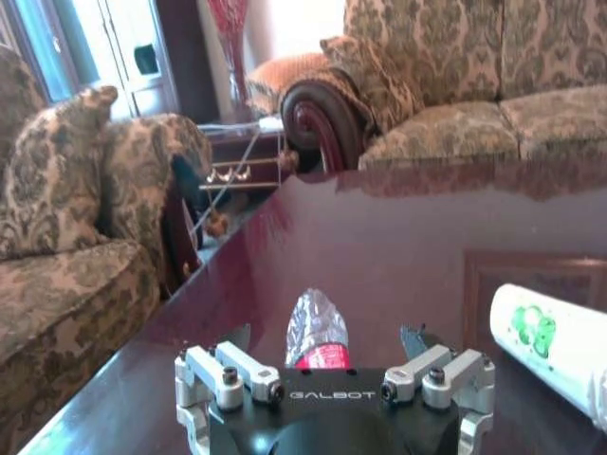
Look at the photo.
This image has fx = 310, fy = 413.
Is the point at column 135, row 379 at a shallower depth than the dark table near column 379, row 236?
Yep.

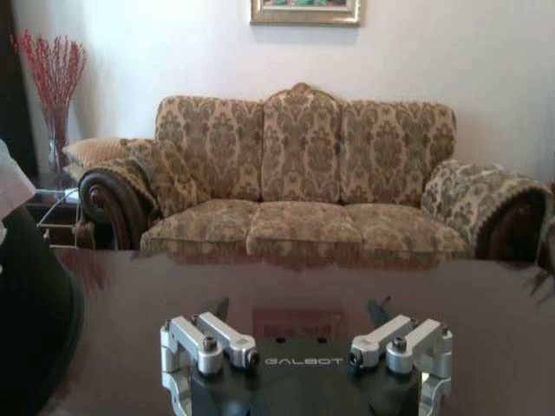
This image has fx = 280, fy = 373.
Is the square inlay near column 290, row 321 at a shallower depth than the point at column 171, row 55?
Yep.

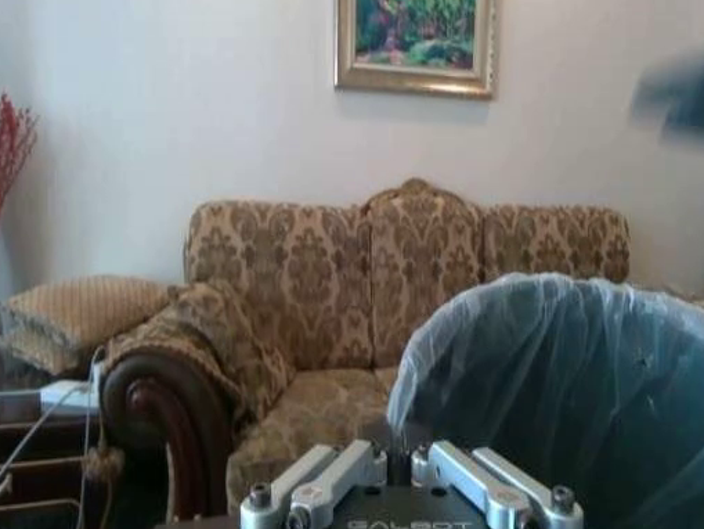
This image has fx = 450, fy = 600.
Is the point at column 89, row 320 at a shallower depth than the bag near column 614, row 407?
Nope.

